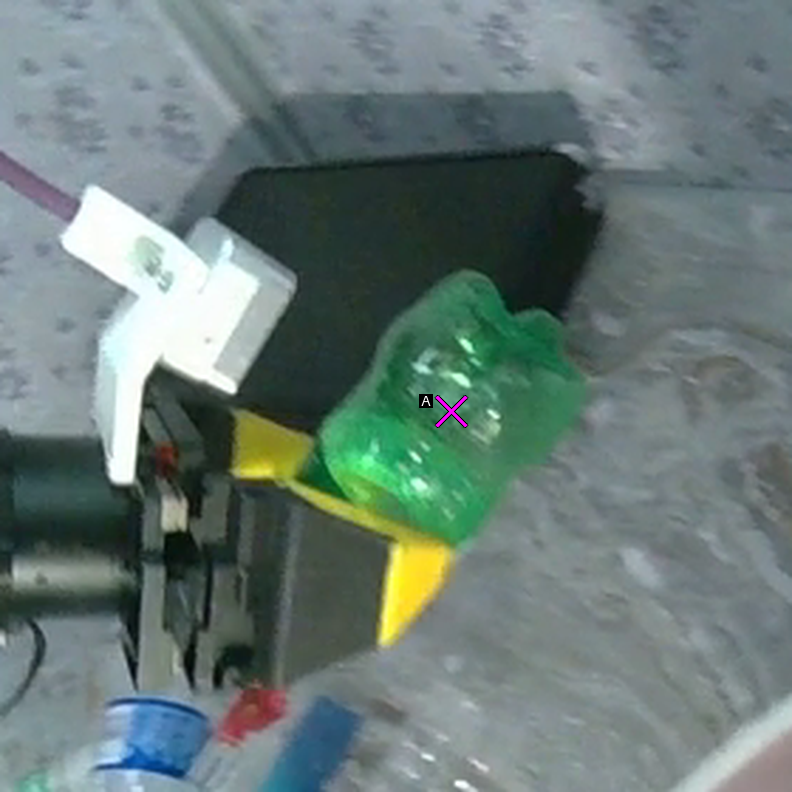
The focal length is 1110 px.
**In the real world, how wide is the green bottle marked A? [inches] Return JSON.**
{"estimate_in": 2.3}

